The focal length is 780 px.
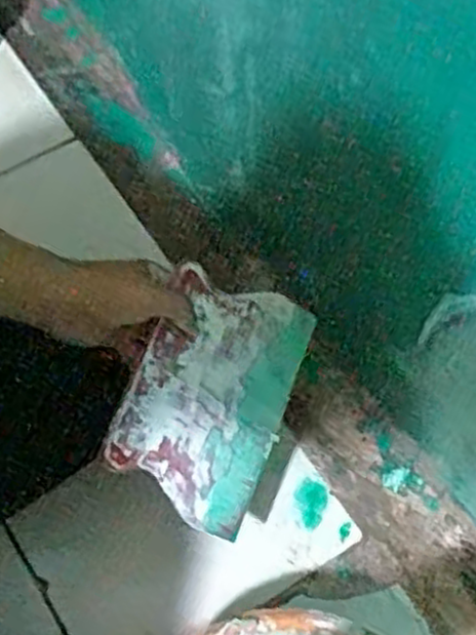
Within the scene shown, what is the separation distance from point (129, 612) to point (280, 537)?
0.547ft

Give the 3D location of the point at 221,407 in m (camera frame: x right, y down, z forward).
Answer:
(-0.014, 0.078, 0.655)

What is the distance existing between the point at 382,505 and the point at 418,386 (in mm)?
162

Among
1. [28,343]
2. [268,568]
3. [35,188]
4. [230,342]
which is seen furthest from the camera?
[35,188]

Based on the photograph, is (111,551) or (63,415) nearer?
(63,415)

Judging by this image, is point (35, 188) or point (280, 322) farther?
point (35, 188)

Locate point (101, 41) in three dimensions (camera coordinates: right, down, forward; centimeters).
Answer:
(-17.9, -35.6, 108.2)

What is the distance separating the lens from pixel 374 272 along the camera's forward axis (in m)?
0.64

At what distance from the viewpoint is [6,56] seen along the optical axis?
3.579 feet

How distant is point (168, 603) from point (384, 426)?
28.8 cm

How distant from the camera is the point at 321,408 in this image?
2.698 ft

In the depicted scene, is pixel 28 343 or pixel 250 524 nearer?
pixel 28 343

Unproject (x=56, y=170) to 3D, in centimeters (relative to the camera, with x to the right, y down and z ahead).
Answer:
(-22.9, -18.1, 102.5)

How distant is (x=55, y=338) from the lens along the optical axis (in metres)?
0.61

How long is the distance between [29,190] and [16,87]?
5.70 inches

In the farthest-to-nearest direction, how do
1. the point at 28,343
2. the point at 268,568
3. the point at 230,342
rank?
the point at 268,568
the point at 230,342
the point at 28,343

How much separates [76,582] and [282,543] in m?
0.21

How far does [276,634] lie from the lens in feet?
1.86

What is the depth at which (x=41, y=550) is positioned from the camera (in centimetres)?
76.2

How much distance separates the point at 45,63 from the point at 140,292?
0.60m

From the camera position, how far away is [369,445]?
2.655 ft

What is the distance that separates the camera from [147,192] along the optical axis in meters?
0.98

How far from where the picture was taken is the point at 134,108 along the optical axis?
1037 mm
